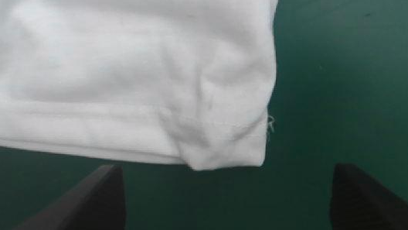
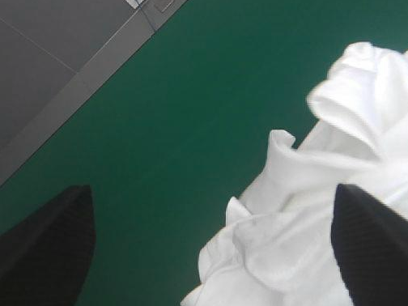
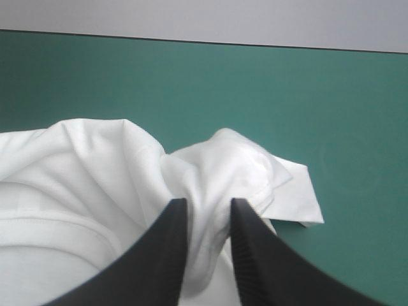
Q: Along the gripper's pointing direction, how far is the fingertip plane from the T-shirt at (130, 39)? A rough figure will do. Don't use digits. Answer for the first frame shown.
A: two inches
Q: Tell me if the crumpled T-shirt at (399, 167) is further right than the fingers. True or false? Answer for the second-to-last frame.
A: true
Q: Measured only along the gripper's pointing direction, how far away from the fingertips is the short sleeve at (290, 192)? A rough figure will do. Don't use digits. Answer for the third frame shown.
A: five inches
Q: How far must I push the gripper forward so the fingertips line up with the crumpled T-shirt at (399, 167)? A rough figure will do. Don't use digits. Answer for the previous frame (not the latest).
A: five inches
